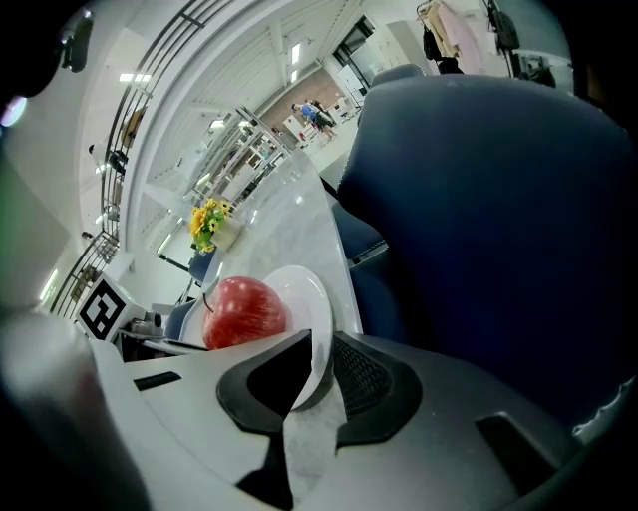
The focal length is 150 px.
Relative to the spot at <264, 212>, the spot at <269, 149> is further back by 178cm.
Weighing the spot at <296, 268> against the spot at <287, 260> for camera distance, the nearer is the spot at <296, 268>.
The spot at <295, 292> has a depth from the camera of 14cm.
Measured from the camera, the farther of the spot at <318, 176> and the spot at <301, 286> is the spot at <318, 176>.
